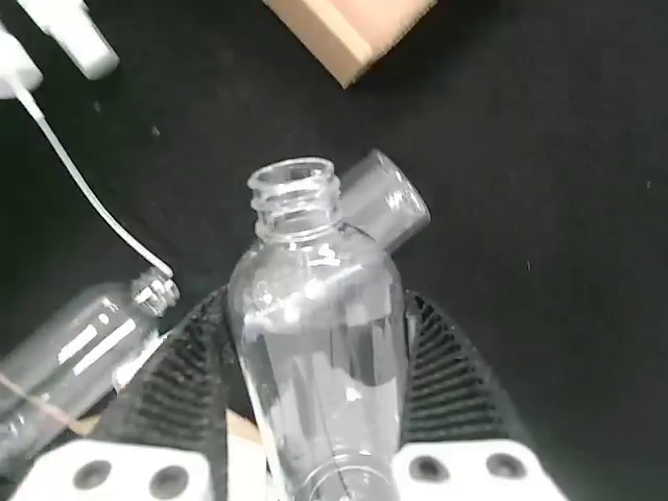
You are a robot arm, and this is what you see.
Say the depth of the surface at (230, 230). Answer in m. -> 0.240 m
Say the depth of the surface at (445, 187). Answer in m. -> 0.247 m
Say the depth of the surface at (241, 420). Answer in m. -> 0.250 m
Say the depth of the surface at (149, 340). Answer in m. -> 0.236 m
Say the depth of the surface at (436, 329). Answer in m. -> 0.114 m
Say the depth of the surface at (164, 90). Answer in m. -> 0.227 m
